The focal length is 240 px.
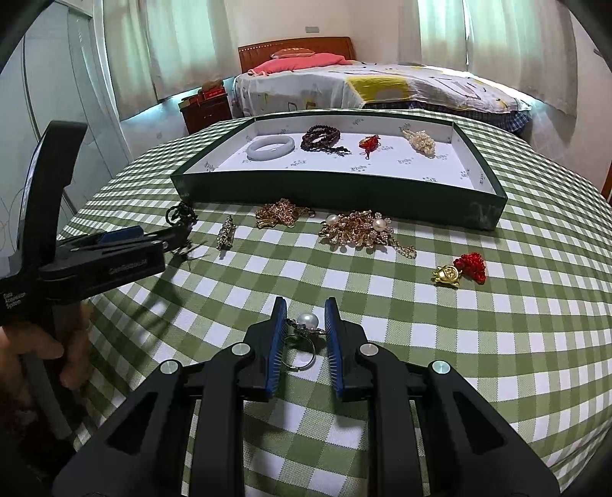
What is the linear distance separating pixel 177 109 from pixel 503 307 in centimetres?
275.0

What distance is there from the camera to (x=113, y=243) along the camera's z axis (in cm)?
10.2

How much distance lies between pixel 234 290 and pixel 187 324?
40 mm

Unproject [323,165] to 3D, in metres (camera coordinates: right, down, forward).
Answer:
(0.020, -0.092, 0.257)

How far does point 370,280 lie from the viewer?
0.142 metres

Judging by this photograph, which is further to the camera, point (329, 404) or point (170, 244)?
point (170, 244)

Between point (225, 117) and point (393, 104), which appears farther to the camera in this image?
point (225, 117)

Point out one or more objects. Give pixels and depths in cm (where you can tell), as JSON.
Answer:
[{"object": "gold pearl brooch", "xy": [360, 229], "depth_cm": 16.2}, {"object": "pale jade bangle", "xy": [271, 147]}, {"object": "red-and-gold charm", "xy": [369, 144], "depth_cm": 27.1}, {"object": "pearl ring", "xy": [306, 325]}, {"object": "dark green tray", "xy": [337, 195], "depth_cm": 18.3}, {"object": "crystal brooch", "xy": [226, 237], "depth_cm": 18.2}]

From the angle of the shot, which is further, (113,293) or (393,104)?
(393,104)

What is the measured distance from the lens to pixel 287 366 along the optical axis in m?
0.110

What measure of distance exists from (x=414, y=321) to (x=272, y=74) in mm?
2073

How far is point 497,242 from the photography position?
5.73 inches

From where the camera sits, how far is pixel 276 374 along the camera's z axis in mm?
71

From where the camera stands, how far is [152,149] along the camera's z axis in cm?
52.1

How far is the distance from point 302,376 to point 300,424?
0.026 meters

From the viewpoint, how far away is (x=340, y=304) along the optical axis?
0.436ft

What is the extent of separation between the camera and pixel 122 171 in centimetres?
45.5

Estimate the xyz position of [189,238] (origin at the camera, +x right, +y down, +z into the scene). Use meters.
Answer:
(-0.108, -0.008, 0.199)
